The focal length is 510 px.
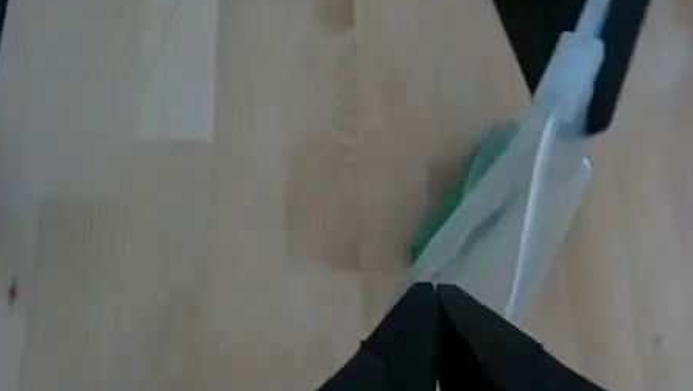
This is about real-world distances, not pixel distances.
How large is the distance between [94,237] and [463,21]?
0.27m

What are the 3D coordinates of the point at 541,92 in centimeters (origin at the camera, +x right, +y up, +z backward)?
(4.4, 2.3, -11.2)

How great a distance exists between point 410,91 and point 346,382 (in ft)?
0.94

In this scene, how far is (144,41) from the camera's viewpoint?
318 mm

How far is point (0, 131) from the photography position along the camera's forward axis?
0.29 m

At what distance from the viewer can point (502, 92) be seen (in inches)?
13.40

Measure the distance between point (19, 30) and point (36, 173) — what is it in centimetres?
8.9

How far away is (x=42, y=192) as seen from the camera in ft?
0.93

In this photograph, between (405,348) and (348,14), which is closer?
(405,348)

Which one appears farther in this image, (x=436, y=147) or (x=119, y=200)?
(x=436, y=147)

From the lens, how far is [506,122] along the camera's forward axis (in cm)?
33.4

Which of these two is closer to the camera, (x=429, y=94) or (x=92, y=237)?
(x=92, y=237)

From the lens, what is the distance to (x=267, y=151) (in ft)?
1.01

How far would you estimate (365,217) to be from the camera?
303mm

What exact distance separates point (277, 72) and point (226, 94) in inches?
1.36

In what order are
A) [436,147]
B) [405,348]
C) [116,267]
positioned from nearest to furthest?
[405,348] → [116,267] → [436,147]

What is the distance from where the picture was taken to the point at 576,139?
109mm

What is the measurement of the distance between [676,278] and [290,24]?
30.4 cm

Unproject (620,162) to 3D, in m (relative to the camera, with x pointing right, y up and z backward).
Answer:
(0.190, 0.023, -0.337)

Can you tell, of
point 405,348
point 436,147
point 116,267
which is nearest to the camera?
point 405,348

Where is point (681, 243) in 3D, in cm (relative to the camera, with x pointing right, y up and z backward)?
(22.8, -3.3, -32.4)

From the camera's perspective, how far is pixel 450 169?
0.32 m

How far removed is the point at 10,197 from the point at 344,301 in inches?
7.36
